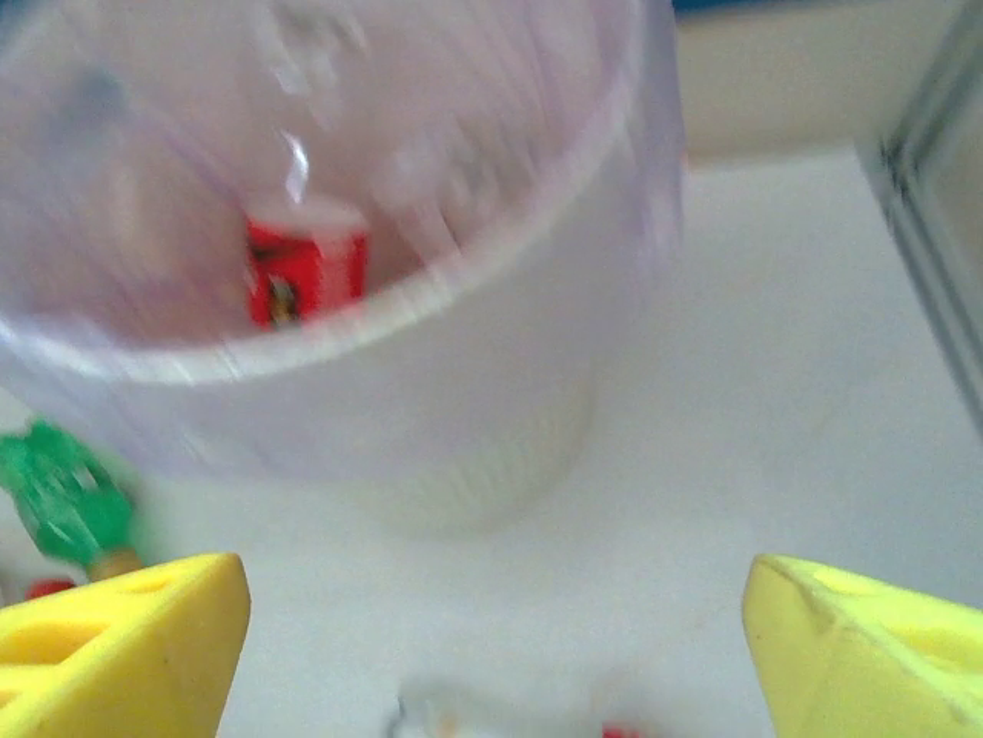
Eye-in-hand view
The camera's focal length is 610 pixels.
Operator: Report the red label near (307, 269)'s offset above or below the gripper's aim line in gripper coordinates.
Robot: 28 millimetres down
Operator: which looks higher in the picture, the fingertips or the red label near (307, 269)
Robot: The red label near (307, 269)
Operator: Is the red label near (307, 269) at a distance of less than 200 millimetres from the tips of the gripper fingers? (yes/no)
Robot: No
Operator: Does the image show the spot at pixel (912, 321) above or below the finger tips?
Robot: Above
